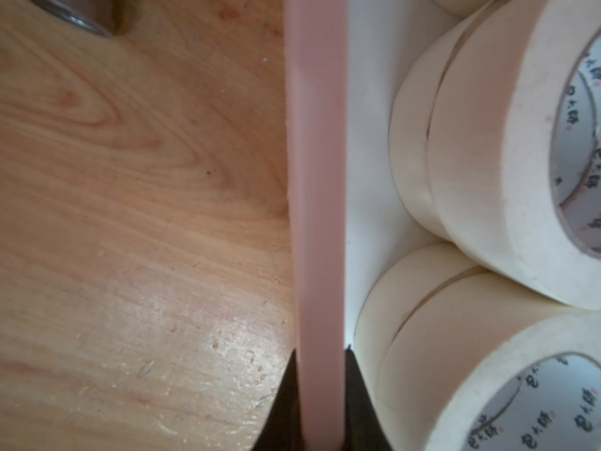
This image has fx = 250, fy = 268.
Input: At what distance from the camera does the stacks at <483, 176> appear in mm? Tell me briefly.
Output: It's about 79 mm away.
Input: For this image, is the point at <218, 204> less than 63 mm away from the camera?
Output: No.
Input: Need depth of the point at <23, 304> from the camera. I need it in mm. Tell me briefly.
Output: Depth: 129 mm.
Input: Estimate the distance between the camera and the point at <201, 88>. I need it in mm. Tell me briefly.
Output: I'd say 121 mm.
